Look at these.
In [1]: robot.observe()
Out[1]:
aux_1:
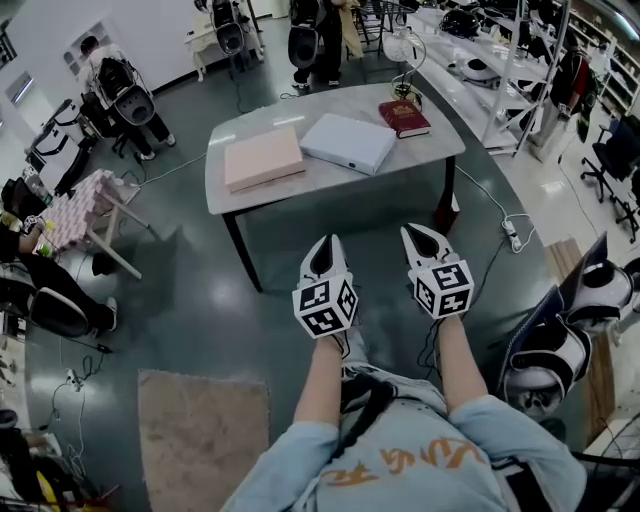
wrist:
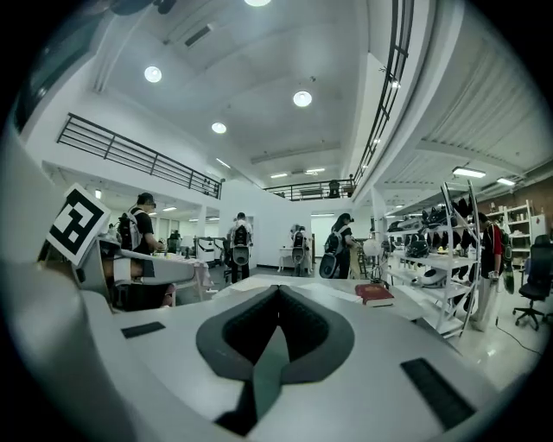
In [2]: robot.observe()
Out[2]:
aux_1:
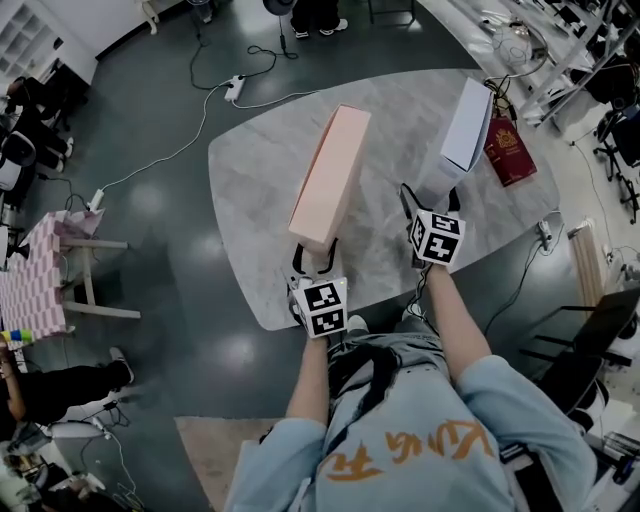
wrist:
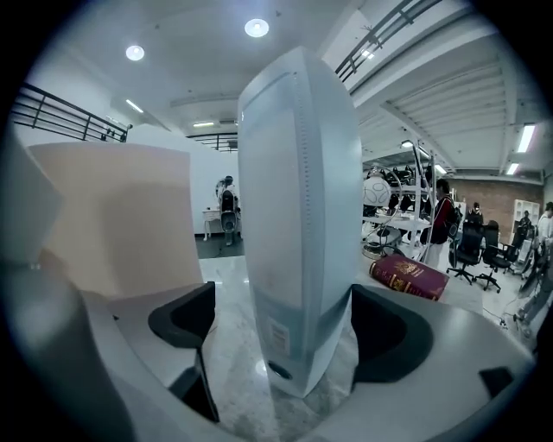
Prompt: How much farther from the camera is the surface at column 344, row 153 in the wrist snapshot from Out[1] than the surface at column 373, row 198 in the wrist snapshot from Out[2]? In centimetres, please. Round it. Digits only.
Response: 595

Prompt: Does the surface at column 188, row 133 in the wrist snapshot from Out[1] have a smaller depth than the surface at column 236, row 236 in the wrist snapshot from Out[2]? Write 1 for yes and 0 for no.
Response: 0

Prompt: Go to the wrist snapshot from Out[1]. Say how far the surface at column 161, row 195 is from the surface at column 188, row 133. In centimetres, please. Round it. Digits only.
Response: 288

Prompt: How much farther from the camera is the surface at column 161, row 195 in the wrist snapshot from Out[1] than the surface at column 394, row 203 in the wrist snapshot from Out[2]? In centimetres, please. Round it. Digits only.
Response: 156

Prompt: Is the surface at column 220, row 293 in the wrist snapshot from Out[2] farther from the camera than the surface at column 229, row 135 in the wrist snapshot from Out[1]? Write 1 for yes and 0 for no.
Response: 0

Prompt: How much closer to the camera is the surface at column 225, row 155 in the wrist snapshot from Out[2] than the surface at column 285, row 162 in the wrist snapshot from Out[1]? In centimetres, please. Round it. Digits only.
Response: 471

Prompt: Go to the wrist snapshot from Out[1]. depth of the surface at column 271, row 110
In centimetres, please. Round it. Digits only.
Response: 411

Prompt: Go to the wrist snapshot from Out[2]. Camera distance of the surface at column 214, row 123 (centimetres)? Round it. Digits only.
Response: 600

